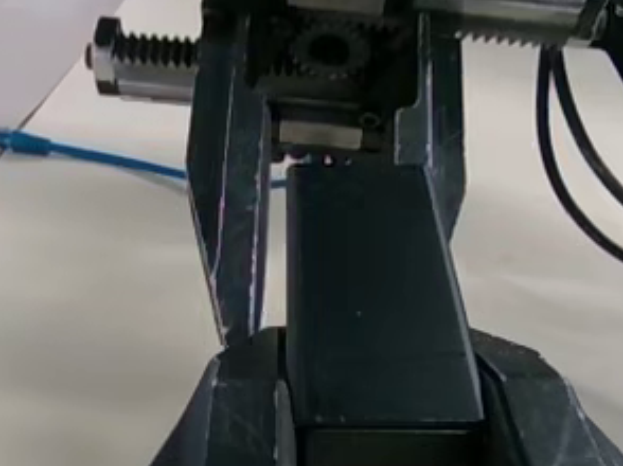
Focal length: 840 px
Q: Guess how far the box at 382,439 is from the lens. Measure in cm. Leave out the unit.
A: 7.2
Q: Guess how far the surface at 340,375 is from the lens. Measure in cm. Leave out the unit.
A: 7.7
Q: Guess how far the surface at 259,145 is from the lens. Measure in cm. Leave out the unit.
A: 14.3
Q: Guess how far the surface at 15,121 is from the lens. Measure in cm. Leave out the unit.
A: 46.5
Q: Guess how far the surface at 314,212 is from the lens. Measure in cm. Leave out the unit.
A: 9.8
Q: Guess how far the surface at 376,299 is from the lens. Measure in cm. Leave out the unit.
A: 8.6
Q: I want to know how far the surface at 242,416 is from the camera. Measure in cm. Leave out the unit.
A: 7.0
